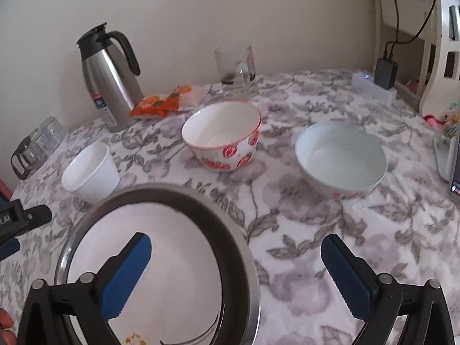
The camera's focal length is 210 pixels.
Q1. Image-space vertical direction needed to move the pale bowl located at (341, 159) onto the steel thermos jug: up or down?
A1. up

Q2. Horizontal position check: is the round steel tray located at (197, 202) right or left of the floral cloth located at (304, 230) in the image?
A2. left

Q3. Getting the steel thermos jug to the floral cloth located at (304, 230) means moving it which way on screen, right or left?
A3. right

